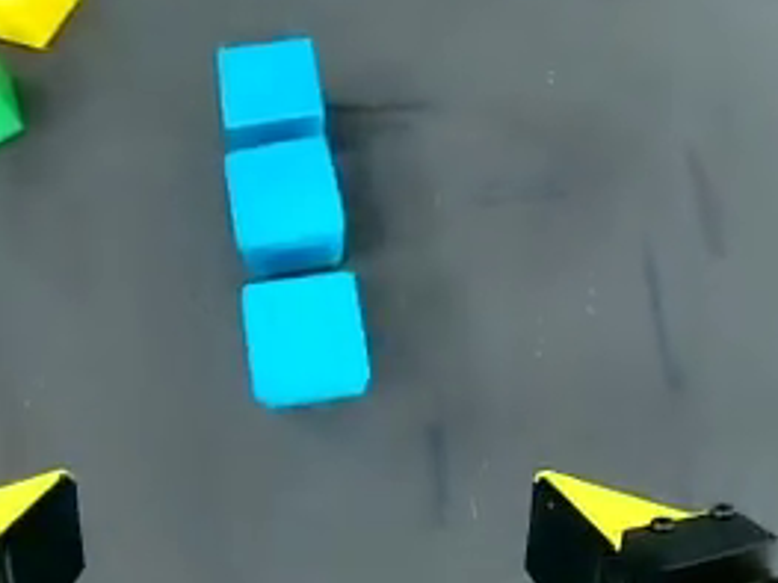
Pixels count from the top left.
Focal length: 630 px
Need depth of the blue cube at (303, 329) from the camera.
15.9 cm
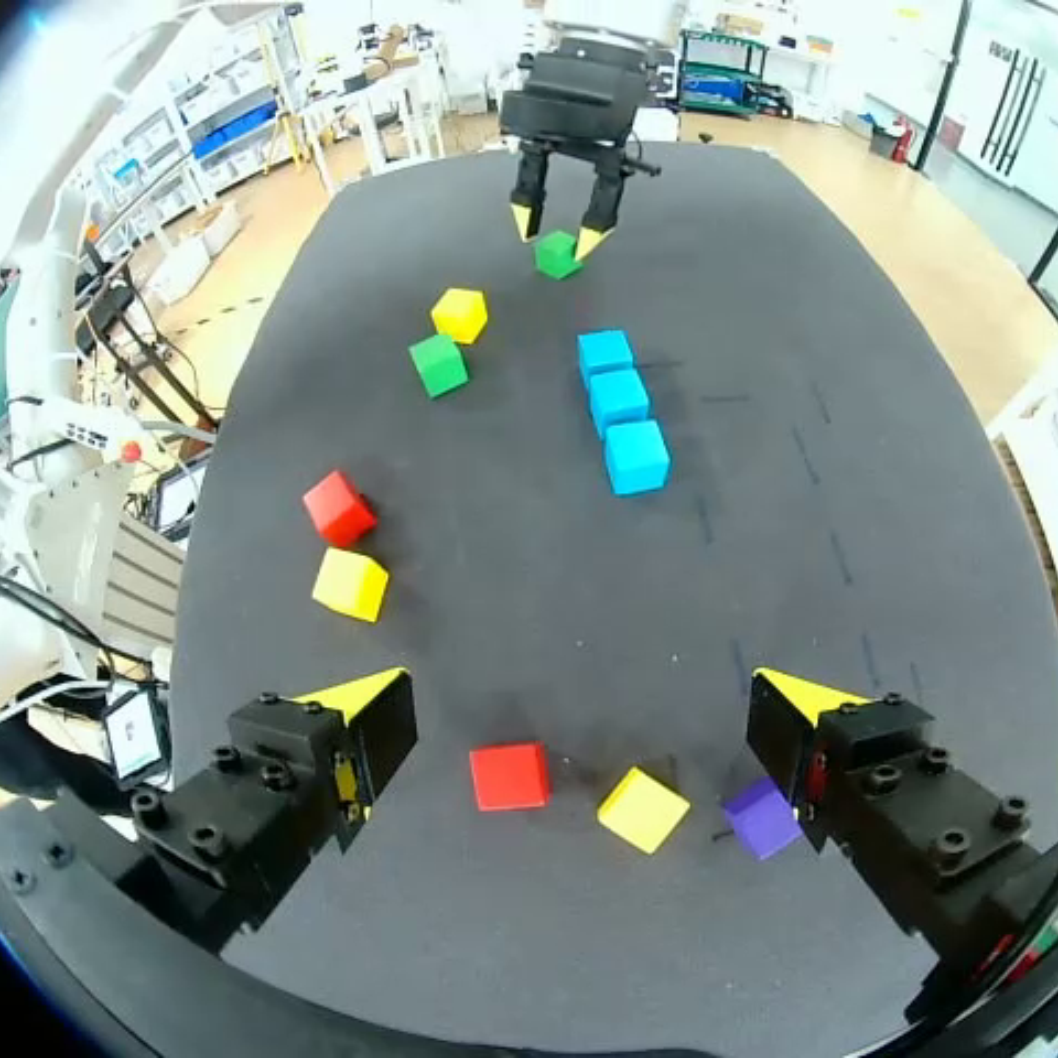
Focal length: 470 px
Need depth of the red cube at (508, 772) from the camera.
18.2 cm
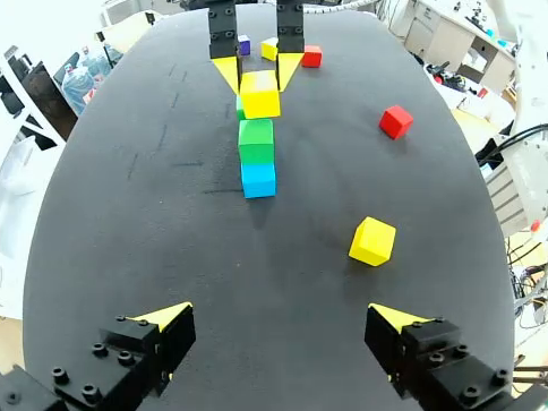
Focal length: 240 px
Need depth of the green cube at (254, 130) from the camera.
19.6 cm
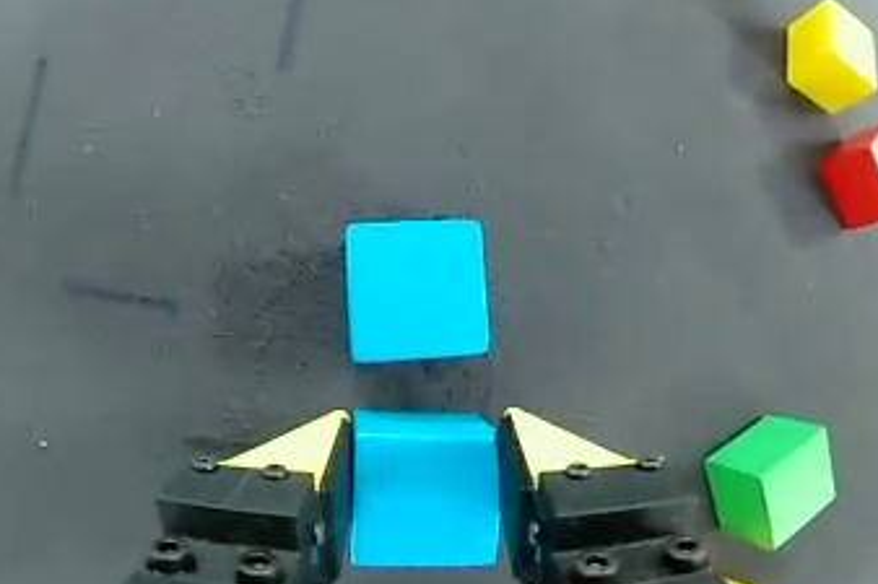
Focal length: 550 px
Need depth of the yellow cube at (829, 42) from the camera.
15.8 cm
